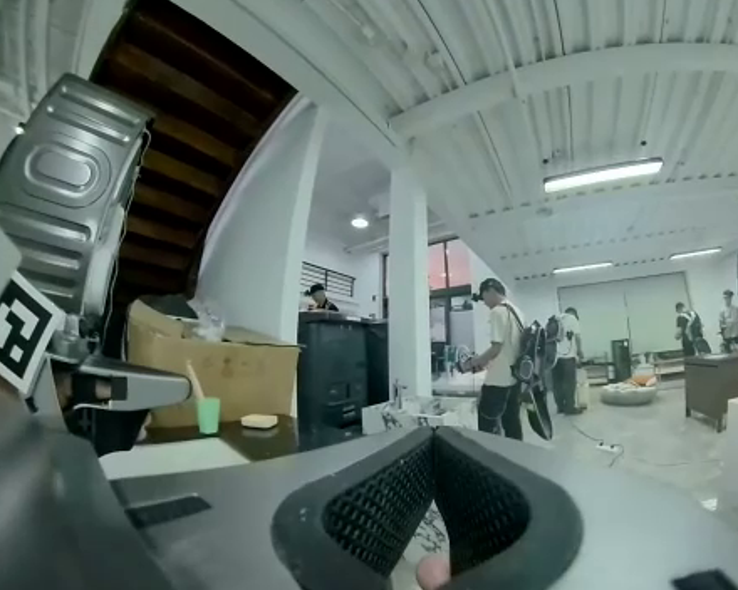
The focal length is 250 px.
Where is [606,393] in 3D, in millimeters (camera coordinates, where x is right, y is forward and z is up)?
(3743, 2783, -1644)

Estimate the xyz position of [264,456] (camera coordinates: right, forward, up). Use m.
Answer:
(-0.254, 0.523, -0.359)

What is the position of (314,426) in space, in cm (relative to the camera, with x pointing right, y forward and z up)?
(-19.0, 78.3, -42.0)

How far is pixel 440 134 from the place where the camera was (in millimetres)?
1992

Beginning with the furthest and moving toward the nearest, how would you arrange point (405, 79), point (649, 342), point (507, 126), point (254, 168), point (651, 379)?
1. point (649, 342)
2. point (651, 379)
3. point (254, 168)
4. point (507, 126)
5. point (405, 79)

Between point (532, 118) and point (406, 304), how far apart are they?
6.184ft

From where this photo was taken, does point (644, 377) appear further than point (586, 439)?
Yes

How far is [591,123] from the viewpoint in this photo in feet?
4.508

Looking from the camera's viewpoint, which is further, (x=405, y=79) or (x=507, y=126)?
(x=507, y=126)

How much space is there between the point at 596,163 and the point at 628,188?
2.421ft

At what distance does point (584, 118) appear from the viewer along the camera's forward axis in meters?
1.363

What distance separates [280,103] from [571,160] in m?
2.652

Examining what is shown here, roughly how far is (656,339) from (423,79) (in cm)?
580.7

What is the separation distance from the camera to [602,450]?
4.824ft

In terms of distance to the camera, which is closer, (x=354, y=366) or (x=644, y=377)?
(x=354, y=366)

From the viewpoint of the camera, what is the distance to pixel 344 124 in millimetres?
1710

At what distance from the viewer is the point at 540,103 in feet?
4.590

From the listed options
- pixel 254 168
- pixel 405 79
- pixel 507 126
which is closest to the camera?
pixel 405 79

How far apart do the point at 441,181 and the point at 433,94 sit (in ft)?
3.592

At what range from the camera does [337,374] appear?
1.579 m

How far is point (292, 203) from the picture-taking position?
1.396 m

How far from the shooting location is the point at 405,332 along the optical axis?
1.765 metres

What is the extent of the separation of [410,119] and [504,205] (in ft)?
6.190
